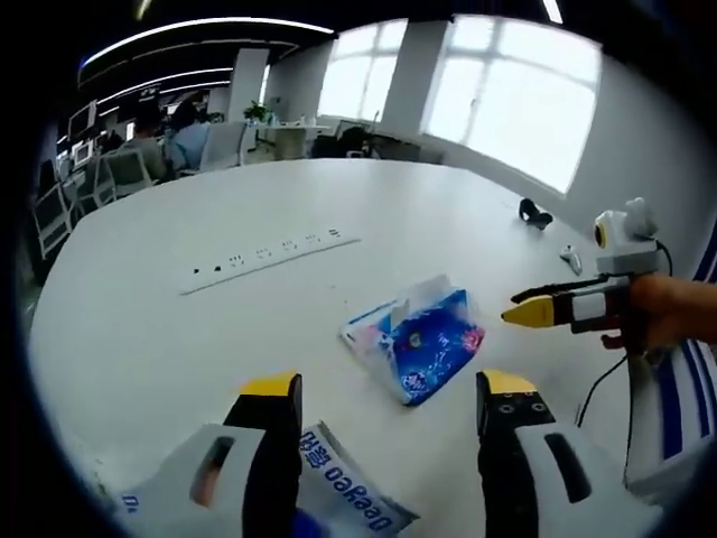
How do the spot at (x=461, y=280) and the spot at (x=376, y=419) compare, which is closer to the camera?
spot at (x=376, y=419)
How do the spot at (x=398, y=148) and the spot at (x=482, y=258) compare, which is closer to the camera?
spot at (x=482, y=258)
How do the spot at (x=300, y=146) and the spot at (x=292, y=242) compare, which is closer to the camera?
spot at (x=292, y=242)
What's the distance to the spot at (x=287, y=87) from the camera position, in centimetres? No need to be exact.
379
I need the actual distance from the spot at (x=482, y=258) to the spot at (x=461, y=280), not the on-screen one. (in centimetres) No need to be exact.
12
